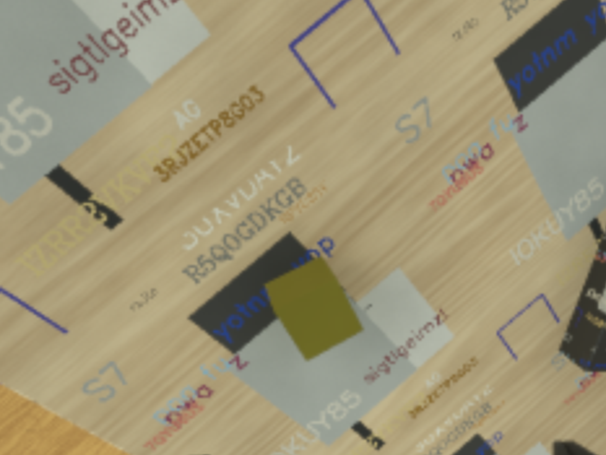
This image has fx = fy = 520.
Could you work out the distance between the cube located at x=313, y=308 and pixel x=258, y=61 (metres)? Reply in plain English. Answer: Taking depth into account, the cube located at x=313, y=308 and pixel x=258, y=61 are 0.09 m apart.
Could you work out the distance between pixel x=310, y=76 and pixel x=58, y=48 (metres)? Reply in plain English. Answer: Taking depth into account, pixel x=310, y=76 and pixel x=58, y=48 are 0.07 m apart.
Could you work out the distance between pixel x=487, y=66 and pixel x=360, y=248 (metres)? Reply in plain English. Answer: Taking depth into account, pixel x=487, y=66 and pixel x=360, y=248 are 0.09 m apart.
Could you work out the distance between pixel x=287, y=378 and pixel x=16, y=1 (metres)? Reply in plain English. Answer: Taking depth into account, pixel x=287, y=378 and pixel x=16, y=1 are 0.15 m apart.
